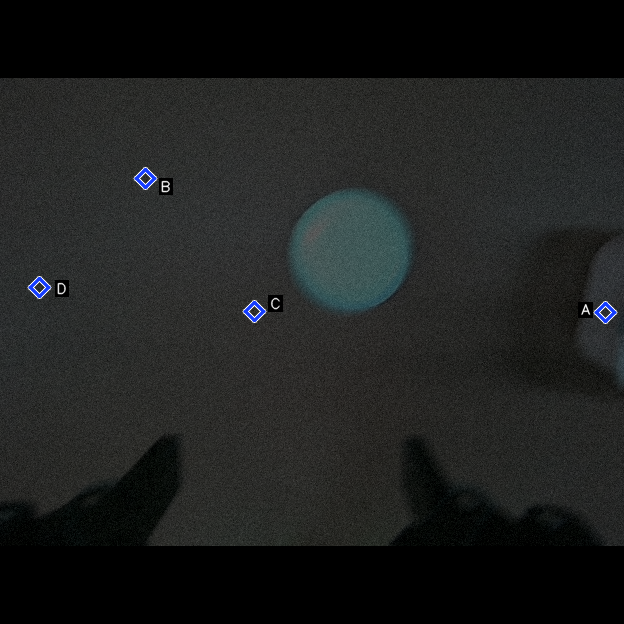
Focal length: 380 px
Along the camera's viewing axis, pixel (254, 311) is 632 mm out.
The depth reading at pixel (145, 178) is 614 mm.
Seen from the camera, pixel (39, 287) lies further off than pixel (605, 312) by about 156 mm.
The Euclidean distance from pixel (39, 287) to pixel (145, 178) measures 278 mm.
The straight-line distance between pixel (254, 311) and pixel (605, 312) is 510 mm.
